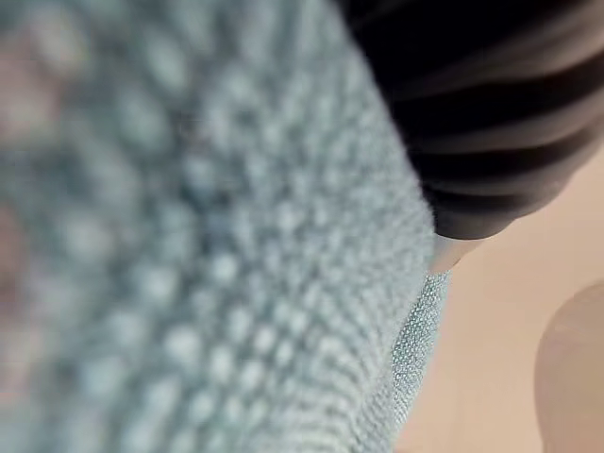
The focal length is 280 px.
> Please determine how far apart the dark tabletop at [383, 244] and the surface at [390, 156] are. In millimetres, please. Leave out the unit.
No dark tabletop in this image.
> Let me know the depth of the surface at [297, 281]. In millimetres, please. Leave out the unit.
49
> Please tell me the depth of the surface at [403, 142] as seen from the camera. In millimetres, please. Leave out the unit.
61
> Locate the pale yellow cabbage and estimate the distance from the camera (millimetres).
Not in frame.
